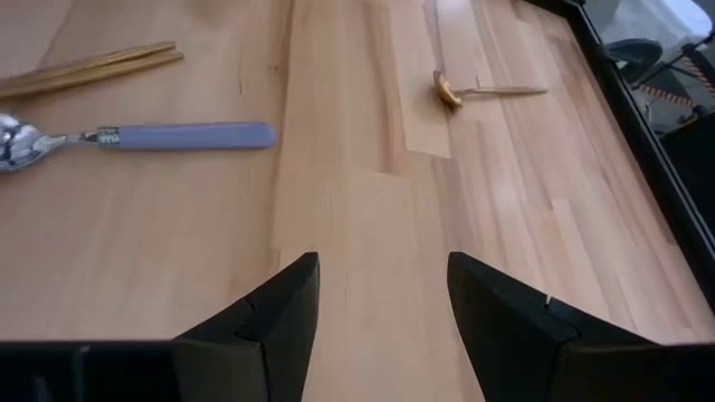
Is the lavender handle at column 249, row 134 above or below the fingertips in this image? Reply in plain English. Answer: The lavender handle at column 249, row 134 appears above the fingertips in the image.
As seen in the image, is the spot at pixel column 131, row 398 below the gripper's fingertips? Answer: Yes.
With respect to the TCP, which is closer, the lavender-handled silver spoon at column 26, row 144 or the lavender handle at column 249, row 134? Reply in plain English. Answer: The lavender handle.
